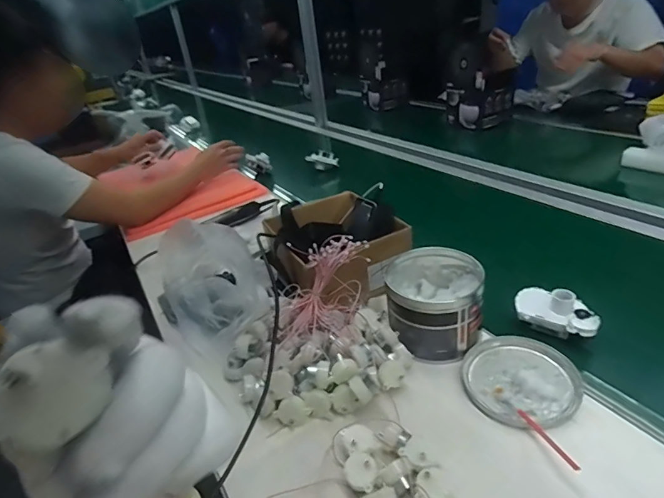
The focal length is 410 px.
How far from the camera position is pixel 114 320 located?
13.3cm

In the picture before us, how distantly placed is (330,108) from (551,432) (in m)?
1.84

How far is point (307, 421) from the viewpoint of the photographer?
1.627 feet

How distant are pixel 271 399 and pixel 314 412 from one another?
0.175 feet

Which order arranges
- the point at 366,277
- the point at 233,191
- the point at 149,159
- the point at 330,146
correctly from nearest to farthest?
the point at 366,277 → the point at 233,191 → the point at 149,159 → the point at 330,146

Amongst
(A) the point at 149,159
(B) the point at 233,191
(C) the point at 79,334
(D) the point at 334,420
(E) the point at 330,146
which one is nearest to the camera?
(C) the point at 79,334

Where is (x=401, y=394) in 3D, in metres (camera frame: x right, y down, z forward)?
(0.083, 0.176, 0.506)

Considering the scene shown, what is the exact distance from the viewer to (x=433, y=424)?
458mm

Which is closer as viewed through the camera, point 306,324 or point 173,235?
point 306,324

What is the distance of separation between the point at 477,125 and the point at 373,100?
2.004 feet

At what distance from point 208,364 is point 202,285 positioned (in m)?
0.14

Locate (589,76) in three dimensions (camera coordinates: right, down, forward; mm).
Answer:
(1001, -671, 1595)

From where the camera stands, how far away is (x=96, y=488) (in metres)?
0.14

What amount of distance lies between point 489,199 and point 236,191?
80.8 cm

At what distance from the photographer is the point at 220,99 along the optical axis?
2.36m

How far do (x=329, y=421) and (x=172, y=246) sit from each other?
382 mm

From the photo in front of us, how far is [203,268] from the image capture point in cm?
71.4

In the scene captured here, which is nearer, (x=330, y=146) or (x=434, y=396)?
(x=434, y=396)

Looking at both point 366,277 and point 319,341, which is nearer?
point 319,341

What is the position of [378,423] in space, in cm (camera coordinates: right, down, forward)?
(5.0, 19.1, 45.8)

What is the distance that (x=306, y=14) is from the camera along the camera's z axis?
154.7 cm

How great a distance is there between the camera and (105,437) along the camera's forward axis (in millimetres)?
141

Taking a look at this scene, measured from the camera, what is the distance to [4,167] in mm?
888
